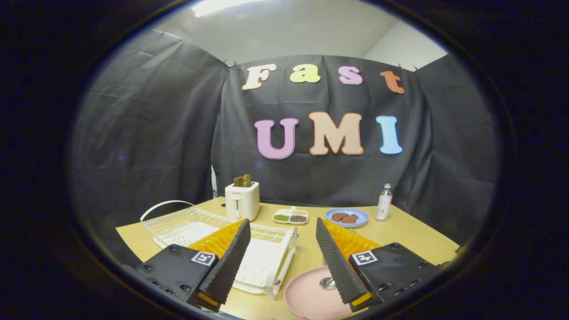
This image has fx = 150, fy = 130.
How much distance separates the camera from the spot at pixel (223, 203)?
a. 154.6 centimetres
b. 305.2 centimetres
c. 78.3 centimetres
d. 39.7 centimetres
c.
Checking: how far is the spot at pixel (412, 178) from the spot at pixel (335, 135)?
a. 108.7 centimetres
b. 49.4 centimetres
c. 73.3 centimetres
c.
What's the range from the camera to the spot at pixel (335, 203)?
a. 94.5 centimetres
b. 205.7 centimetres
a.
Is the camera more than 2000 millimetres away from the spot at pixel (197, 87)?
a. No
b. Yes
a.
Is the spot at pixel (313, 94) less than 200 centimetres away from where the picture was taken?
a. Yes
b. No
a.
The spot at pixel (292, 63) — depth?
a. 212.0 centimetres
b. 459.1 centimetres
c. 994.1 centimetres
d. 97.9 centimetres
d.
